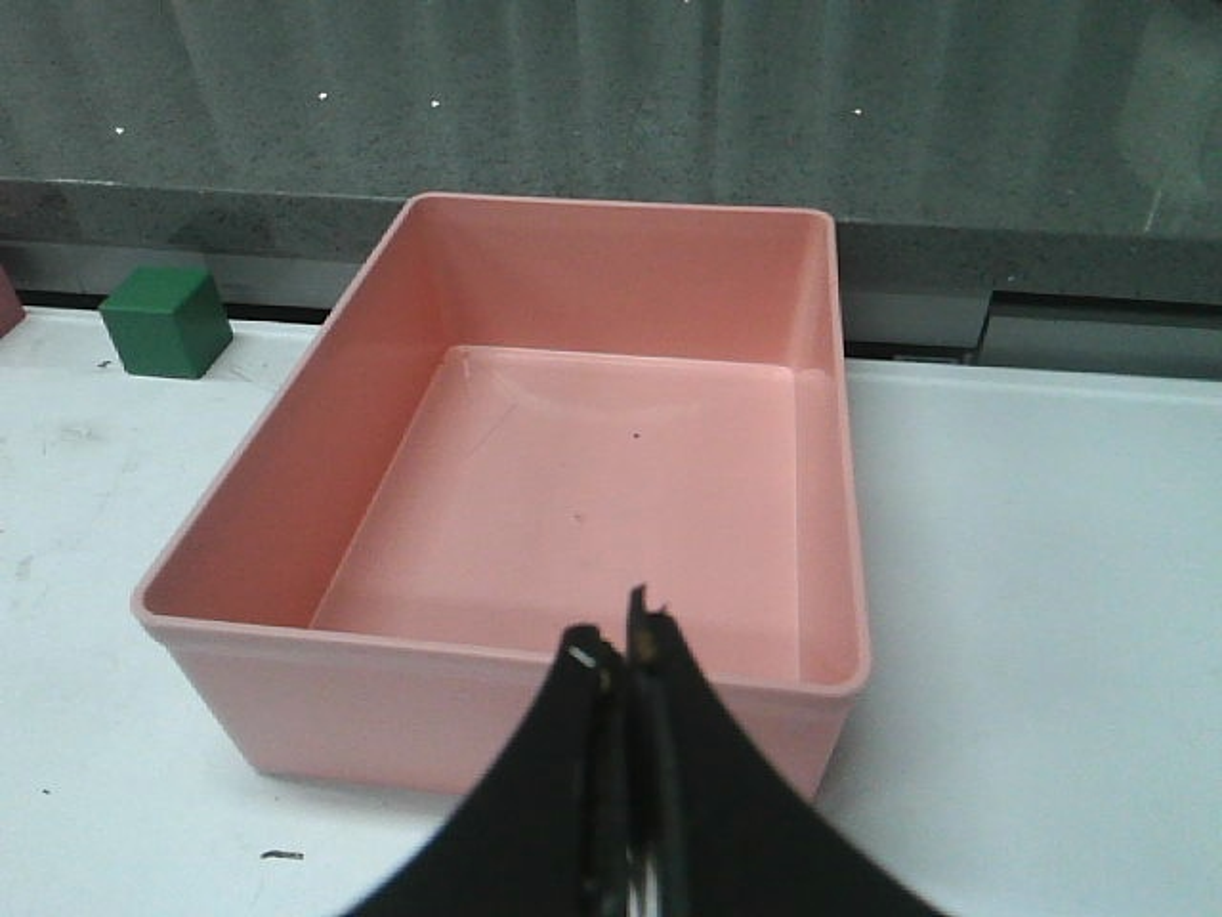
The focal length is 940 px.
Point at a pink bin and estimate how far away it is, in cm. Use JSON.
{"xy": [478, 671], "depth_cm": 30.0}
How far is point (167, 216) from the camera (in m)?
0.591
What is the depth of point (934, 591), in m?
0.443
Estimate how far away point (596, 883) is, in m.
0.070
